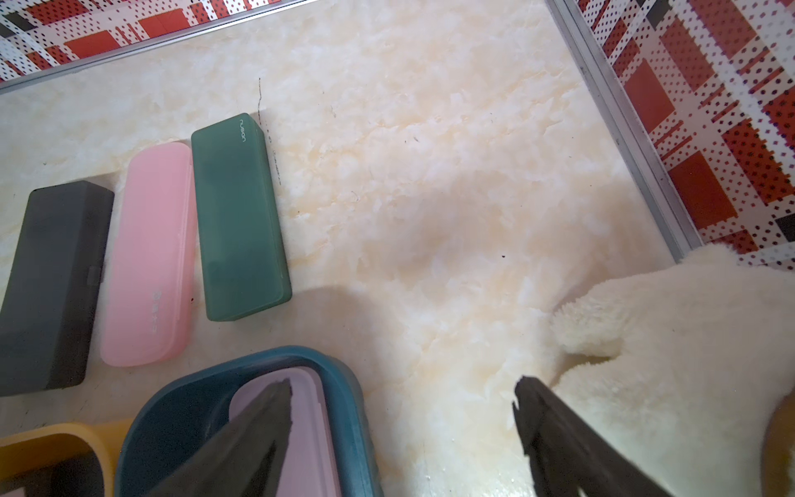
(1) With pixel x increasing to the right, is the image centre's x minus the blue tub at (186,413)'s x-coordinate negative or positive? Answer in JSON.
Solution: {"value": "positive"}
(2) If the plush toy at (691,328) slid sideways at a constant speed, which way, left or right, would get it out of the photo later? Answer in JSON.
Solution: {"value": "left"}
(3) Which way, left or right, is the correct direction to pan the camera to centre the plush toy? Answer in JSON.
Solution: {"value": "right"}
